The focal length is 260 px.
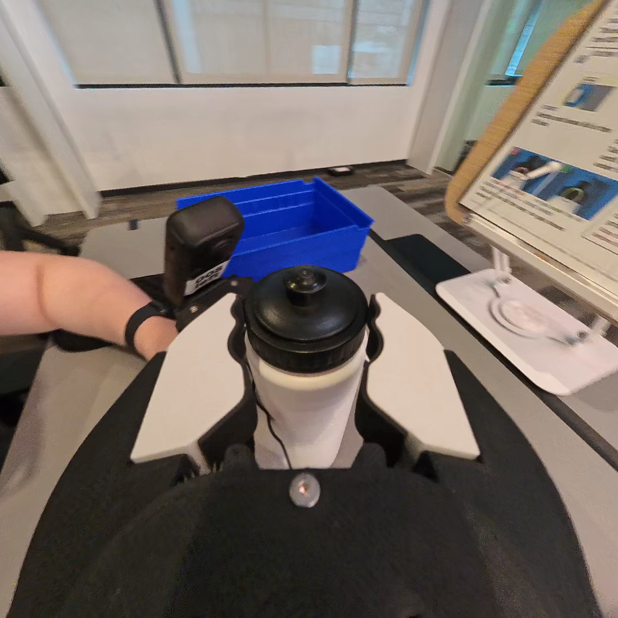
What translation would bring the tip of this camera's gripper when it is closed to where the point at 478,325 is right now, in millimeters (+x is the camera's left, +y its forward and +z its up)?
(-261, 251, -32)

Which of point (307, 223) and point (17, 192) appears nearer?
point (307, 223)

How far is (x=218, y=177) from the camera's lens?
102.69 inches

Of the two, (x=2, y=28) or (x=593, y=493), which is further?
(x=2, y=28)

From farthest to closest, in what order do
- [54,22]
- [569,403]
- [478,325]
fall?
[54,22], [478,325], [569,403]

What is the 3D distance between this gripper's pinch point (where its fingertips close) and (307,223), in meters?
0.492

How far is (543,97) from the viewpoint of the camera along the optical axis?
0.295 meters

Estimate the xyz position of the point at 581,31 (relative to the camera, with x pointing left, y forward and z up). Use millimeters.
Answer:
(-283, 269, 288)

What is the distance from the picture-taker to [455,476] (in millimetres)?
56

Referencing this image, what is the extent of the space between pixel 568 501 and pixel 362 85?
3351 mm

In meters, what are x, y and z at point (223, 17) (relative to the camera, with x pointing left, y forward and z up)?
(0.645, 1.964, 2.211)

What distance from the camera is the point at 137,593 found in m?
0.039

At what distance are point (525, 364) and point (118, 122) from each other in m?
2.950

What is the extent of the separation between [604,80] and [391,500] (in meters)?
0.430

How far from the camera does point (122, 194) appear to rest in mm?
2396

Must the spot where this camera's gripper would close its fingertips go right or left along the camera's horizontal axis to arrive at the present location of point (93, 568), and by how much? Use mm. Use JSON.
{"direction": "left", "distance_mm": 32}

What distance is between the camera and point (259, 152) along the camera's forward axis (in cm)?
259.9

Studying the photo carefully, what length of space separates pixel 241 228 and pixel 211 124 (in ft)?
9.172

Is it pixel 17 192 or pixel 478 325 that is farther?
pixel 17 192

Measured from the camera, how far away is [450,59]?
2491 millimetres

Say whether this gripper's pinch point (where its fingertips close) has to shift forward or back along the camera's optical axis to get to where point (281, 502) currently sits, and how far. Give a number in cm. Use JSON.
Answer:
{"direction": "back", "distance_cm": 9.7}

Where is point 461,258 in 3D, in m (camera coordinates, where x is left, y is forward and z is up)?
(-0.312, 0.530, 0.102)

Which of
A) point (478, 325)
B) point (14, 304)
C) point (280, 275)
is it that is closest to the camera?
point (280, 275)

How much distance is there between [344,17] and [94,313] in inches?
126.74

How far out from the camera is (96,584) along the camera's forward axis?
3.9 centimetres

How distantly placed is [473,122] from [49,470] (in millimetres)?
4585

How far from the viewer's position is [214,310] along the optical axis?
112mm
